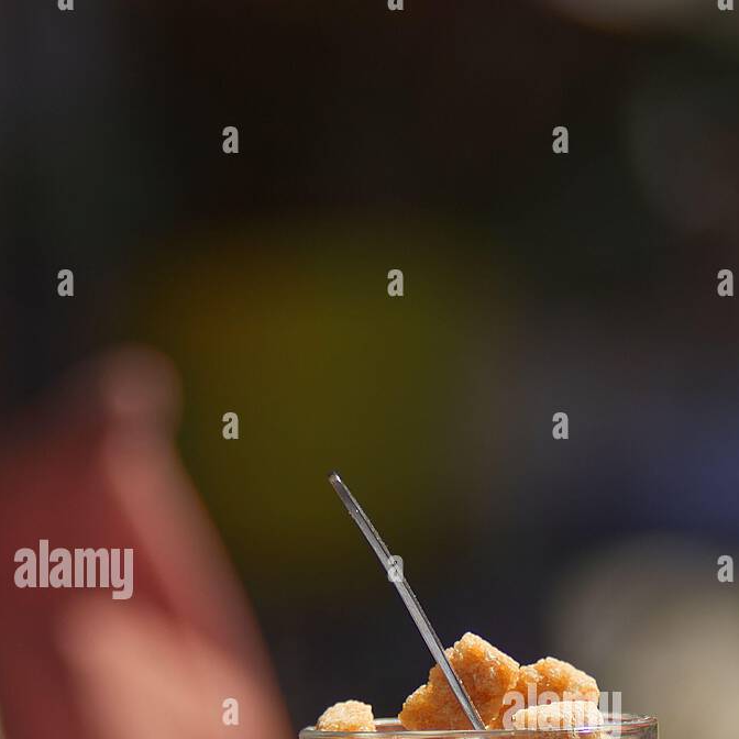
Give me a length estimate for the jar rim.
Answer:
roughly 8.4 centimeters
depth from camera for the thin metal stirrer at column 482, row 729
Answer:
roughly 69.3 centimeters
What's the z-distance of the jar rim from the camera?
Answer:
roughly 68.4 centimeters
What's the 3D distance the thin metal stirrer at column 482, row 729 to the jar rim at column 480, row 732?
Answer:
roughly 0.9 centimeters
